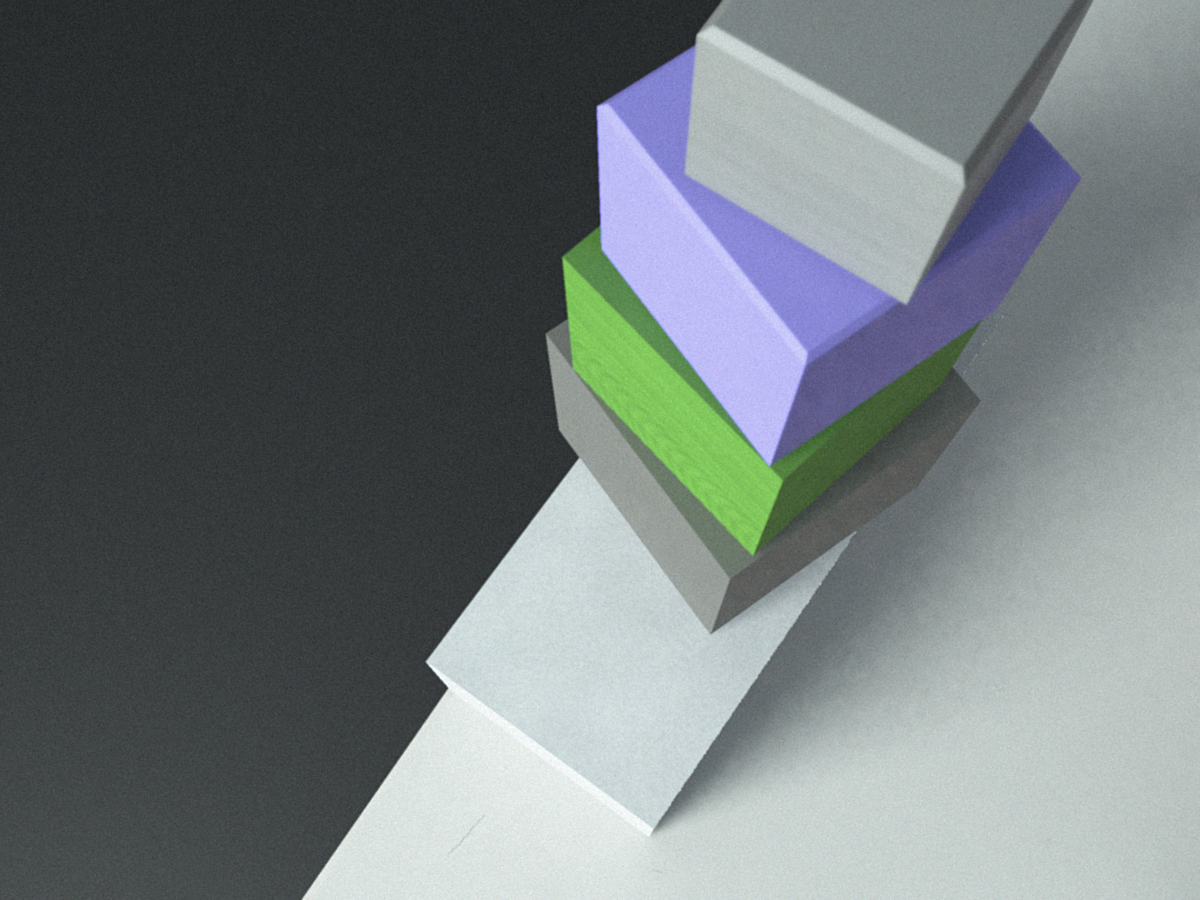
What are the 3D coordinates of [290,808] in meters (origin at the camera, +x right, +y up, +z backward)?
(-0.211, -0.244, -0.942)

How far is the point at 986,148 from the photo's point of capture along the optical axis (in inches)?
4.63

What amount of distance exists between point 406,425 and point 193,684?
0.779 ft

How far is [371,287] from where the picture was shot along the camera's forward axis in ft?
3.470

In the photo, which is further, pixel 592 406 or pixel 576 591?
pixel 576 591

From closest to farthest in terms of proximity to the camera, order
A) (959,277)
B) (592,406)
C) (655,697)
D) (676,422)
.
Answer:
(959,277), (676,422), (592,406), (655,697)

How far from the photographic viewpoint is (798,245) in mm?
144

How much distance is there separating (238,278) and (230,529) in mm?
199

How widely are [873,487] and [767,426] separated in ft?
0.228

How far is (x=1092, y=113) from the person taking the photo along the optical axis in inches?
13.50

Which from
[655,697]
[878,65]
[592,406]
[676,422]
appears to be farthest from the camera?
[655,697]

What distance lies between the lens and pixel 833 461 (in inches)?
7.77

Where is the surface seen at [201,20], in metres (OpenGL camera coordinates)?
(-0.326, 0.352, -1.132)

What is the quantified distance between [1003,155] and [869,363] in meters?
0.028

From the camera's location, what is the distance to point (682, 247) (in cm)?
15.3

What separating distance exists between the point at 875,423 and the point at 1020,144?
0.196ft

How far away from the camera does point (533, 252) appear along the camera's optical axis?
1064mm

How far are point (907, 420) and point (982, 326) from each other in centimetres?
6.8

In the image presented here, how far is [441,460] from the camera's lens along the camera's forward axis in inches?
39.96

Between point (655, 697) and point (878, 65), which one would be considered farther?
point (655, 697)

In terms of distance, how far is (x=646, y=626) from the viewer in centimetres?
26.3

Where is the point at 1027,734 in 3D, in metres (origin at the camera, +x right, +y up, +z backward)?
(0.092, -0.061, -0.298)
